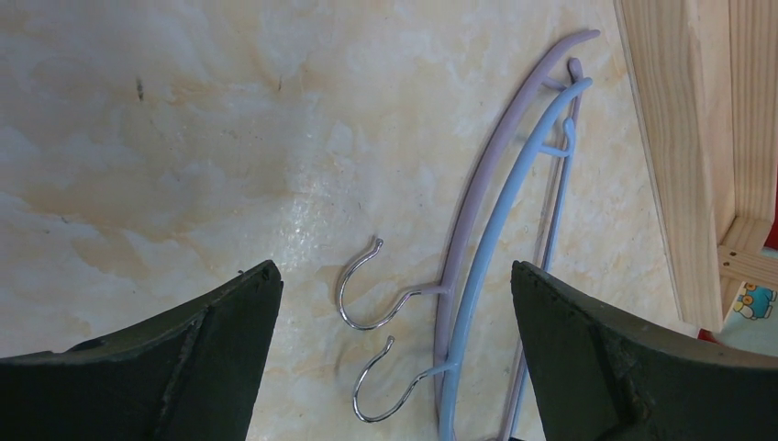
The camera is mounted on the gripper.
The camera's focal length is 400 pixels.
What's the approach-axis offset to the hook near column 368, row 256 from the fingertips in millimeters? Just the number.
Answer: 51
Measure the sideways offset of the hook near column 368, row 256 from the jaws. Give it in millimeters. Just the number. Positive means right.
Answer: -16
